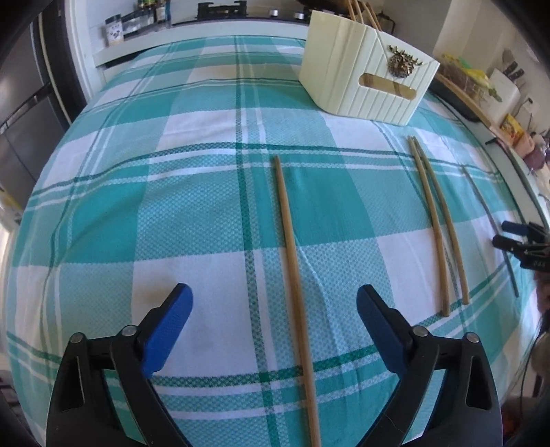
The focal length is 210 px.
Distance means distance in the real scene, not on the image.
Operator: How far is it from pixel column 250, row 174 over to pixel column 256, row 106?
Robot: 10.8 centimetres
Operator: Between pixel column 245, row 181 and pixel column 338, row 167, what's the distance?
Robot: 8.4 centimetres
Operator: camera to pixel column 256, row 106 distance pls
Robot: 21.3 centimetres
